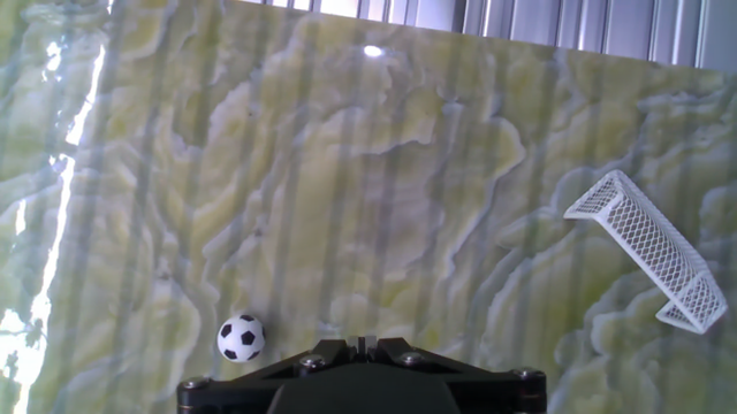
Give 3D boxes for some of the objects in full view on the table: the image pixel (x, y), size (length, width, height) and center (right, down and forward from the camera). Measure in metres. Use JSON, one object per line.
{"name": "white toy soccer goal", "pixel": [696, 303], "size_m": [0.123, 0.058, 0.064], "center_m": [0.212, 0.031, 0.391]}

